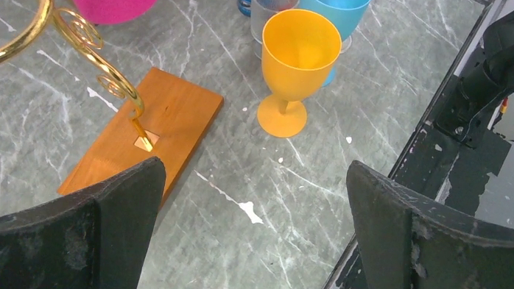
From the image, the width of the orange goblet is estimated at 7 centimetres.
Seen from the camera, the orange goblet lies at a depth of 37 centimetres.
